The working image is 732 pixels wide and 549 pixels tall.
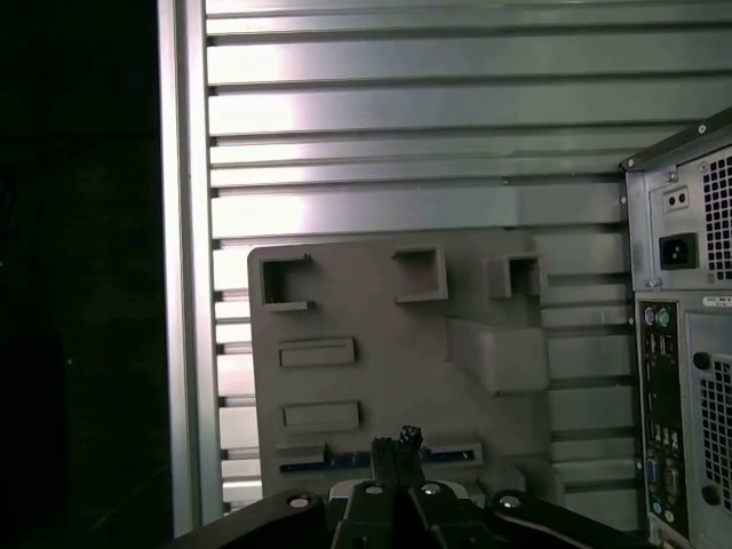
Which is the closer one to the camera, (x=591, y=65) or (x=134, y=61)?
(x=591, y=65)

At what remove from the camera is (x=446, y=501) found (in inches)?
4.26

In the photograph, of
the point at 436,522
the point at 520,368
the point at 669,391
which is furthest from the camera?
the point at 669,391

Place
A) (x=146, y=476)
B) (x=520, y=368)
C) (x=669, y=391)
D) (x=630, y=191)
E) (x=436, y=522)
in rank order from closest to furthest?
1. (x=436, y=522)
2. (x=520, y=368)
3. (x=669, y=391)
4. (x=630, y=191)
5. (x=146, y=476)

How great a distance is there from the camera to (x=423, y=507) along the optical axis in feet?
0.347

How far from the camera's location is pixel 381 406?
0.334 m

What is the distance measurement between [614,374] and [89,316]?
1173mm

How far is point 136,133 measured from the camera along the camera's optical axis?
44.15 inches

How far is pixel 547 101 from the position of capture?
34.9 cm

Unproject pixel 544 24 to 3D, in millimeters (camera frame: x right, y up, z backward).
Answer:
(140, 200, -351)

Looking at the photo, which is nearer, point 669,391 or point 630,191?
point 669,391

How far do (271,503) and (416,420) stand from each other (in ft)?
0.788

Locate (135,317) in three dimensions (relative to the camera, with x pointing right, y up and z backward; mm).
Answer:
(-573, -95, -1119)

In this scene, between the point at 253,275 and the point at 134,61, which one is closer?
the point at 253,275

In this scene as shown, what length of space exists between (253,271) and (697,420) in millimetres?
311

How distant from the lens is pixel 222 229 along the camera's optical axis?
343 mm

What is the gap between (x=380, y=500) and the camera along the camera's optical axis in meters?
0.108

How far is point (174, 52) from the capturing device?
34.4cm

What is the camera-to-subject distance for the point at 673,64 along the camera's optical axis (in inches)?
13.87

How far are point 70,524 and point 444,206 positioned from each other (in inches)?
50.03

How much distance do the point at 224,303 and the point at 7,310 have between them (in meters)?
1.098

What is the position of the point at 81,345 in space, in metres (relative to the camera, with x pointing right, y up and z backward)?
(-0.709, -0.166, -1.117)

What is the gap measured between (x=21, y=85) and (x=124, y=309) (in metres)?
0.629
